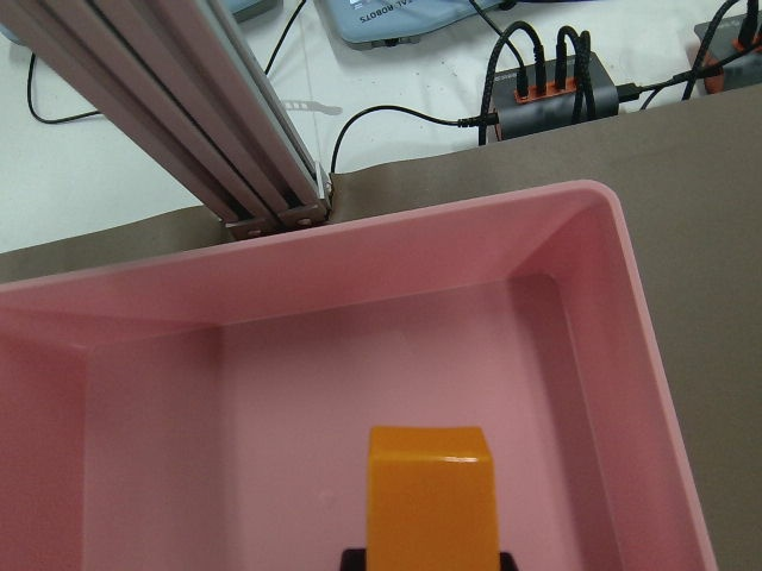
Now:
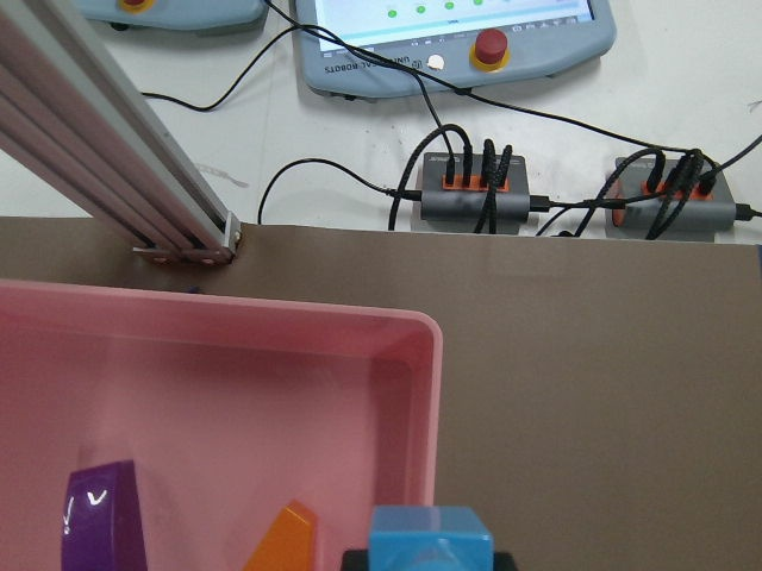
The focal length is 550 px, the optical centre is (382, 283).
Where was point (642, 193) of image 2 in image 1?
[735, 50]
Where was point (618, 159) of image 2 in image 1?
[698, 27]
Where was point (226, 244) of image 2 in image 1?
[322, 196]
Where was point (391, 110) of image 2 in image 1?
[436, 45]
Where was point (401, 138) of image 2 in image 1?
[455, 70]
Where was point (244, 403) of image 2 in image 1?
[383, 359]
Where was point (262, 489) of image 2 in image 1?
hidden
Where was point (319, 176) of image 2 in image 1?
[382, 130]
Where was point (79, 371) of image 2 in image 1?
[200, 369]
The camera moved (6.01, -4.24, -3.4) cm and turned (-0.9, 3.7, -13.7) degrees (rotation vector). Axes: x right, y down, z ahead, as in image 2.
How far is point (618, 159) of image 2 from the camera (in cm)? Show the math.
In image 1: (698, 27)
Lens distortion: small
Without the rotation = (698, 27) rotated by (0.9, -3.7, 13.7) degrees = (705, 102)
Disparity in x = 705 - 618 = 87 px
Pixels from centre = 705 - 382 = 323 px
Depth = (focal length * move right - pixels from centre * move ahead) / disparity = (550 * 6.01 - 323 * (-3.4)) / 87 = (3305.5 - (-1098.2)) / 87 = 4403.7 / 87 = 50.6 cm
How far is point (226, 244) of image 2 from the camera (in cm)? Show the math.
In image 1: (322, 196)
Lens distortion: small
Without the rotation = (322, 196) rotated by (0.9, -3.7, 13.7) degrees = (310, 170)
Disparity in x = 310 - 226 = 84 px
Pixels from centre = 310 - 382 = -72 px
Depth = (focal length * move right - pixels from centre * move ahead) / disparity = (550 * 6.01 - (-72) * (-3.4)) / 84 = (3305.5 - 244.8) / 84 = 3060.7 / 84 = 36.4 cm
